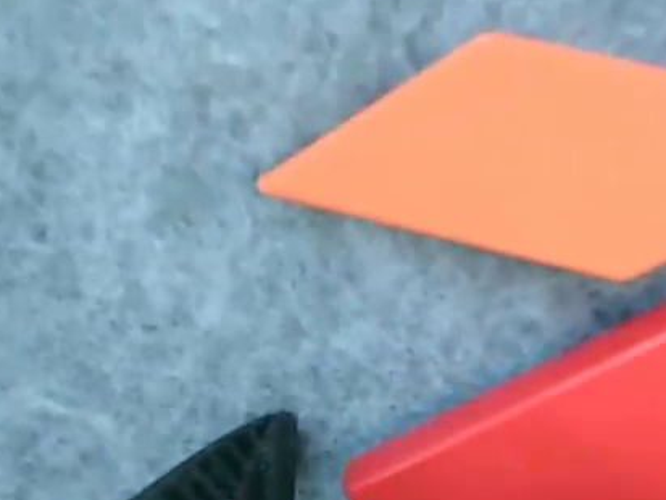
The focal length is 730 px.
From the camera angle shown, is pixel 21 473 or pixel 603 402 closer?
pixel 603 402

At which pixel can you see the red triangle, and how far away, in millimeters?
[615,439], 95 millimeters

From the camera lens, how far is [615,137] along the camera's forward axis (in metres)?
0.09

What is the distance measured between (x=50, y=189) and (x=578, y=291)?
0.254ft

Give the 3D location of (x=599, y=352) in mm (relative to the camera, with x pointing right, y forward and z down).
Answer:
(35, 96, 14)

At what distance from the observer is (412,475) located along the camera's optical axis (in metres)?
0.10

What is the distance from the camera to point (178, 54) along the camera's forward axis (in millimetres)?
100

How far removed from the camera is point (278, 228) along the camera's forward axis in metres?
0.10

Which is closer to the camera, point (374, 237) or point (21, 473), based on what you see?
point (374, 237)

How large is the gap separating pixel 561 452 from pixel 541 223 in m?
0.03

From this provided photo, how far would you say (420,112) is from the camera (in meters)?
0.09

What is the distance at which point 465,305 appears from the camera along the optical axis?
10.3 centimetres

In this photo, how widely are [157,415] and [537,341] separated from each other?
0.06 meters

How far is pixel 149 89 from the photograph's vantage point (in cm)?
10.2

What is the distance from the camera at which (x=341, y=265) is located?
10.5 centimetres

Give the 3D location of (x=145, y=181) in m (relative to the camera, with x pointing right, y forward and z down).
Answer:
(-0.027, 0.106, -0.010)

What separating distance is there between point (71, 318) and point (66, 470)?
1.11 inches

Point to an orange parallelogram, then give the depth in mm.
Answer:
[566, 154], 88 mm
